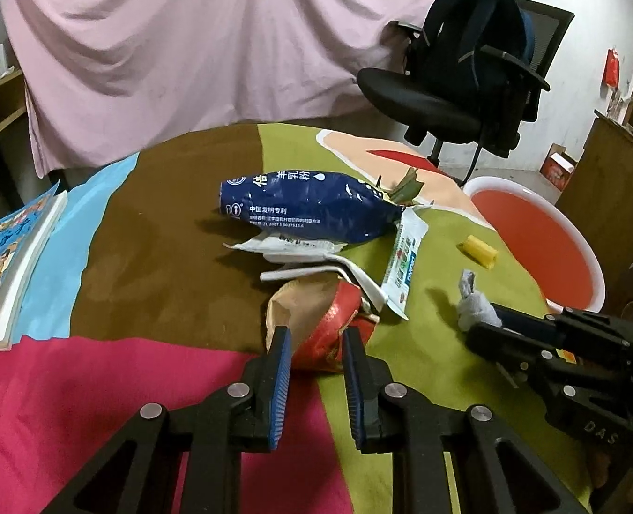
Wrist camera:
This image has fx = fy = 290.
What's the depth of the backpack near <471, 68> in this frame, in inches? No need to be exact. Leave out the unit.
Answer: 21
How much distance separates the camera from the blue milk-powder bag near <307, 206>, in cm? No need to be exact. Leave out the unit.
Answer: 18
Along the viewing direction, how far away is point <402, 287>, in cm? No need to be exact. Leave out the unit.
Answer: 16
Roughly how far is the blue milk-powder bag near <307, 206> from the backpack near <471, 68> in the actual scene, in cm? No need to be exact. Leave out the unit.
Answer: 69
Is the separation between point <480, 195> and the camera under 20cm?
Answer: Nope.
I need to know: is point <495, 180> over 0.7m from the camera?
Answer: Nope.
